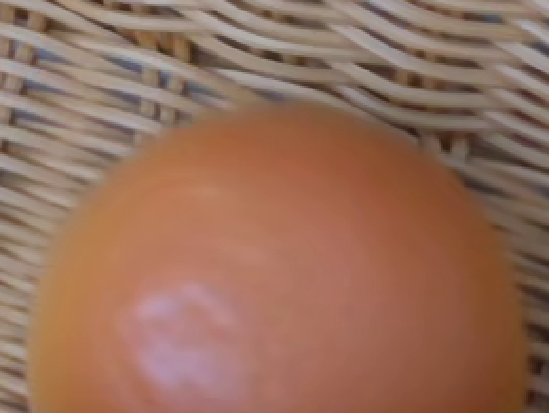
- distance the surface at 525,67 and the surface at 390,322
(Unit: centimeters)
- 5.5 cm
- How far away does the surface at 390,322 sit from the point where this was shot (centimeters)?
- 13.4 cm
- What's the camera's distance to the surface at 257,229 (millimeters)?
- 135 mm
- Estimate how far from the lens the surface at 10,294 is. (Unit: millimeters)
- 190 mm
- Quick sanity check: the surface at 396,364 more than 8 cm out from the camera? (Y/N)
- Y
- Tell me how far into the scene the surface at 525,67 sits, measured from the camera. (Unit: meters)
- 0.171 m
